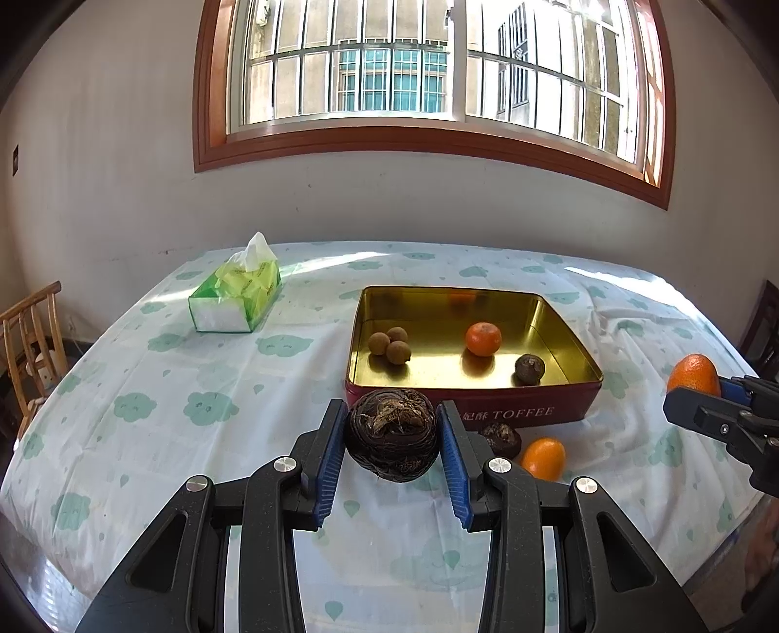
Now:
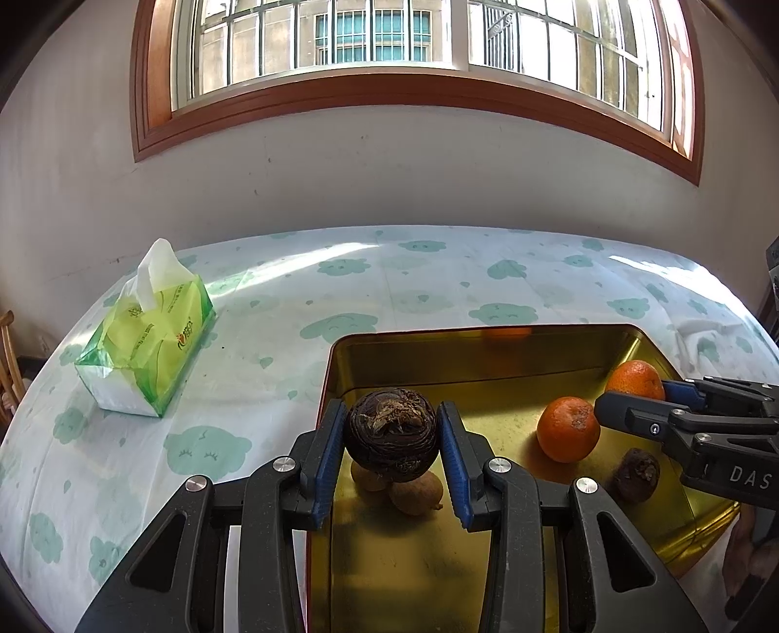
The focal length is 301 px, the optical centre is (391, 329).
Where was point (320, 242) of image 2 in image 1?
[348, 250]
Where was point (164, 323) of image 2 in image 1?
[257, 280]
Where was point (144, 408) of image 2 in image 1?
[240, 326]
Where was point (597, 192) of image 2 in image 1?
[566, 218]
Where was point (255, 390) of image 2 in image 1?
[314, 320]
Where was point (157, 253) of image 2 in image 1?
[258, 240]
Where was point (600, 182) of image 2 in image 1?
[568, 210]
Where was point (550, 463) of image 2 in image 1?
[474, 358]
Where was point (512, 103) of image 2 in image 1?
[495, 149]
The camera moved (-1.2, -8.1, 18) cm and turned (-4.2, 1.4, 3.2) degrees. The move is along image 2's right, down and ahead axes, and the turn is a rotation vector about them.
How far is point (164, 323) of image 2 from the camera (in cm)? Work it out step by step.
Match in image 1: (257, 280)
Lens distortion: too large to triangulate
Depth: about 19.5 cm
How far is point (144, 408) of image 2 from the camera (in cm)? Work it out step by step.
Match in image 1: (240, 326)
Lens distortion: too large to triangulate
Depth: about 16.6 cm
